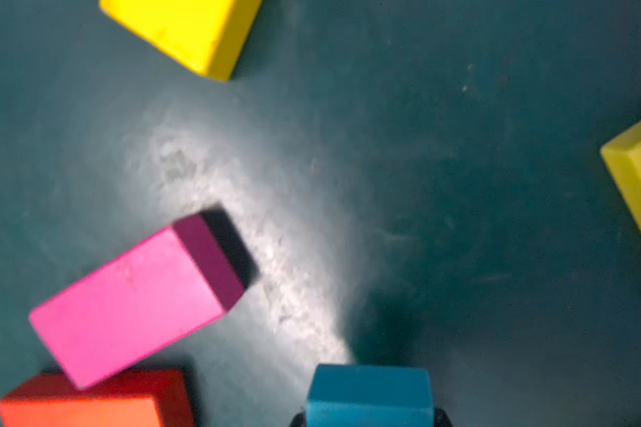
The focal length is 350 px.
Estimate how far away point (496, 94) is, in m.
0.10
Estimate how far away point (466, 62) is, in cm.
9.5
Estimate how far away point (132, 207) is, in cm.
11.4
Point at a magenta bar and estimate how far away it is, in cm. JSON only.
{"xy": [169, 287], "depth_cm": 10.3}
